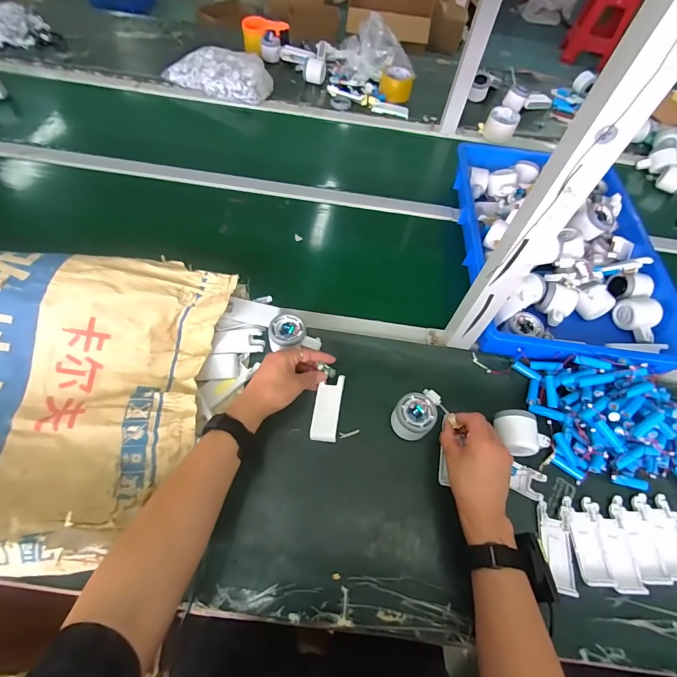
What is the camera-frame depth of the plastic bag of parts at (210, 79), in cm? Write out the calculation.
Opposite edges: (165, 68), (273, 89)
True size across the line of sight: about 30.4 cm
Size in the image = sqrt((273 - 165)^2 + (89 - 68)^2) = 110 px
Focal length: about 370 px
Depth = focal length * true size / size in the image = 370 * 30.4 / 110 = 102.3 cm
